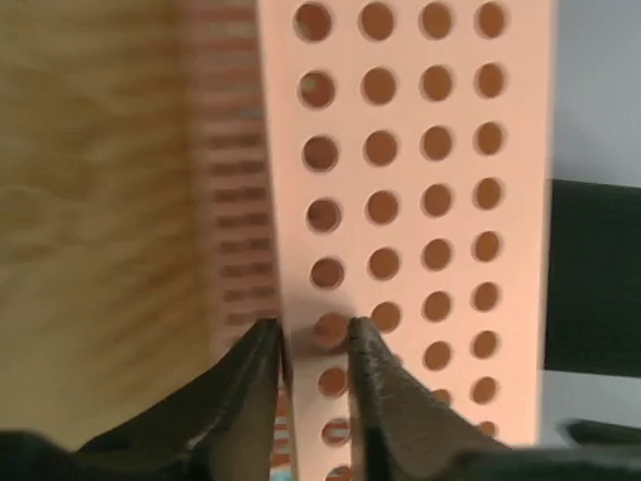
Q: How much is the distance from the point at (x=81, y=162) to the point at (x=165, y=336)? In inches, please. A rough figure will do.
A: 4 inches
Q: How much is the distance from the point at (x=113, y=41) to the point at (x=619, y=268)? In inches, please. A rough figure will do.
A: 18 inches
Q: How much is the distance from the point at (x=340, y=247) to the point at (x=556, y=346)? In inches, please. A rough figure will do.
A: 19 inches
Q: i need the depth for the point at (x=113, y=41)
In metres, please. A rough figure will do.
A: 0.26 metres
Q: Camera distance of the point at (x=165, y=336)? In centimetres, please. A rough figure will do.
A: 31 centimetres
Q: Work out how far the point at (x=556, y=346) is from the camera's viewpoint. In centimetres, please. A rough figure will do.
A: 55 centimetres
